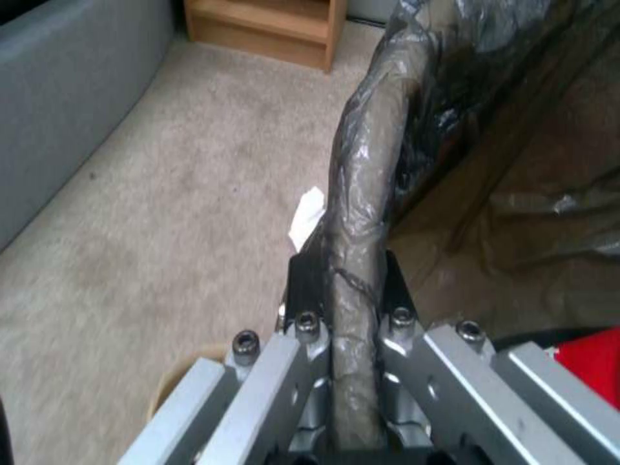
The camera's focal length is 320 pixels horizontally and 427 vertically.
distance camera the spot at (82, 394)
about 384 millimeters
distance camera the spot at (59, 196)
about 539 millimeters
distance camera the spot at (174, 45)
about 866 millimeters
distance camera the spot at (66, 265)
about 472 millimeters
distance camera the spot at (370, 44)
about 1000 millimeters
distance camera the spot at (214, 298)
about 461 millimeters
